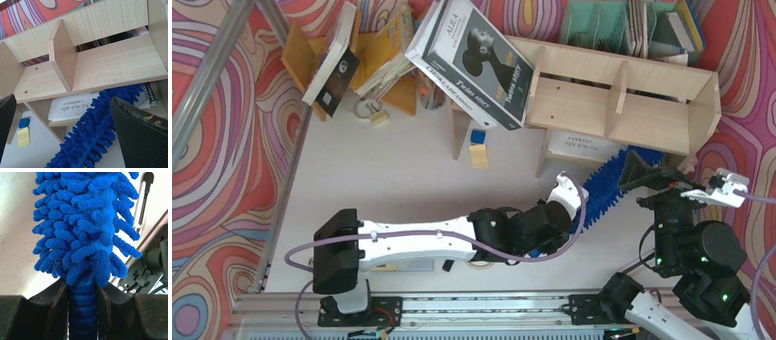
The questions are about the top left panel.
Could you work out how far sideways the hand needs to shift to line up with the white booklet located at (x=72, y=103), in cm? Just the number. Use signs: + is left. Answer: -2.5
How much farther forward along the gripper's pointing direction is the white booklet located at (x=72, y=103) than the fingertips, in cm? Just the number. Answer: 16.0
